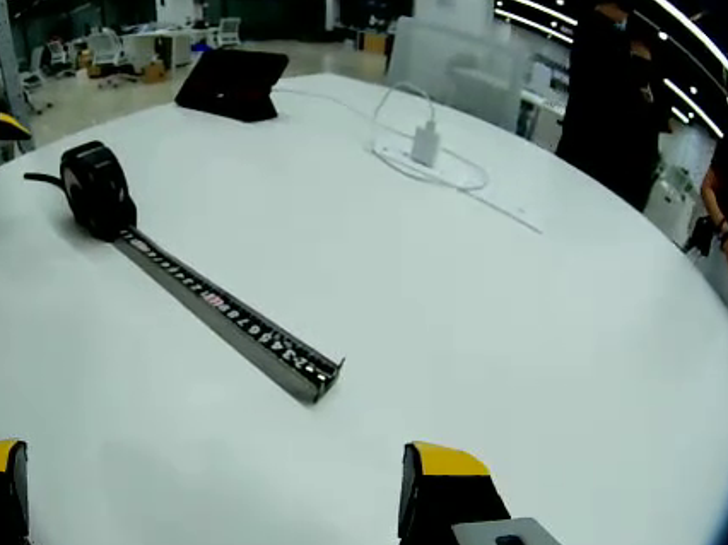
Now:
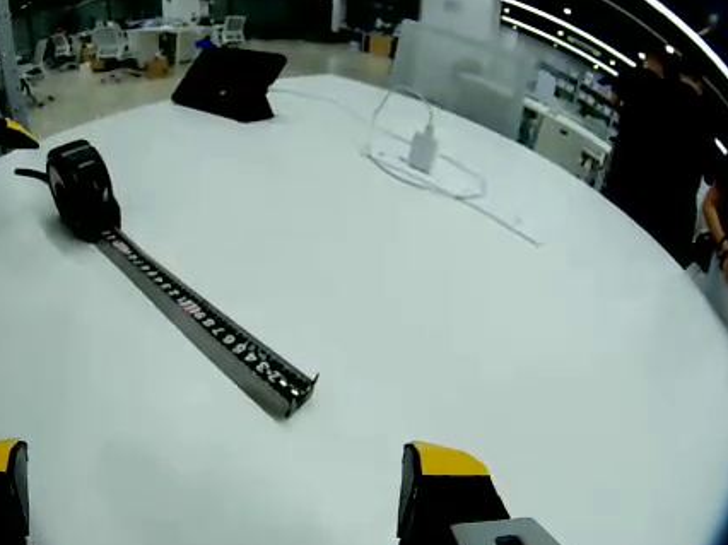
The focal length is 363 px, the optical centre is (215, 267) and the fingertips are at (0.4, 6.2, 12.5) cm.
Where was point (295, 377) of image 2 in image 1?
[321, 363]
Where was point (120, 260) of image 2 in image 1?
[139, 257]
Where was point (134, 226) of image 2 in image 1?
[149, 224]
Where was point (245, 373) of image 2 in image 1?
[272, 361]
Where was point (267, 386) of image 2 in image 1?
[295, 373]
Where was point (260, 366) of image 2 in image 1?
[286, 354]
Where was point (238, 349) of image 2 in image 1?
[264, 338]
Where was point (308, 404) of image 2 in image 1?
[334, 388]
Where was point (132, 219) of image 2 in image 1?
[148, 217]
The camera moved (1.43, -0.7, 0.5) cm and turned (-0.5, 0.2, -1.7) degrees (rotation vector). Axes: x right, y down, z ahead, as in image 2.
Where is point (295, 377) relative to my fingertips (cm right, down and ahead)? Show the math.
In image 1: (321, 363)
Lens distortion: too large to triangulate
Depth by eye ≈ 20.3 cm
Right of the camera ≈ 4.7 cm
Down from the camera ≈ 6.5 cm
Offset = (right, down, depth) - fingertips = (4.7, 6.5, 20.3) - (0.4, 6.2, 12.5) = (4.3, 0.3, 7.8) cm
Between the fingers? no
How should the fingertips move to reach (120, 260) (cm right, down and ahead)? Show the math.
In image 1: (139, 257)
Lens distortion: too large to triangulate
Depth by eye ≈ 29.7 cm
Right of the camera ≈ -8.0 cm
Down from the camera ≈ -0.6 cm
Offset = (right, down, depth) - fingertips = (-8.0, -0.6, 29.7) - (0.4, 6.2, 12.5) = (-8.4, -6.8, 17.2) cm
Between the fingers? no
